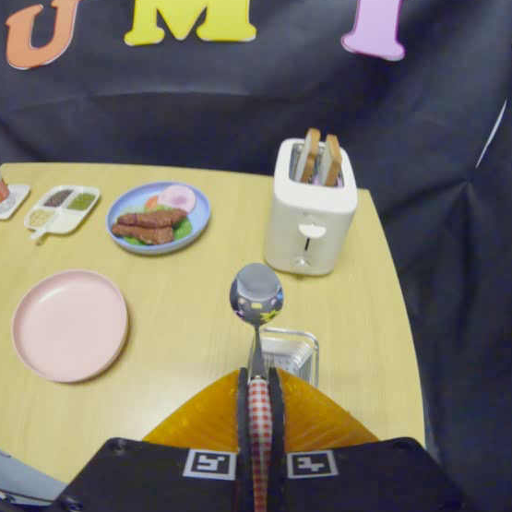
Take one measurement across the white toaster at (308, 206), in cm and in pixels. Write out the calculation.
Physical size ≈ 11.3 cm
Endpoints: (272, 202), (353, 213)
Size in the image = √((353 - 272)² + (213 - 202)²) = 82 px
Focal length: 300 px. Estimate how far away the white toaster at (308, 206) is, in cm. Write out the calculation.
Depth = focal length × physical size / size in the image = 300 × 11.3 / 82 = 41.3 cm
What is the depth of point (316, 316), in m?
0.442
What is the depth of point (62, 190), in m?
0.586
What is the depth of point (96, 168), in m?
0.694
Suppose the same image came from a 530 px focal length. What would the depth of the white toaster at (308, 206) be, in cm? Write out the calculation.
Depth = focal length × physical size / size in the image = 530 × 11.3 / 82 = 73.0 cm
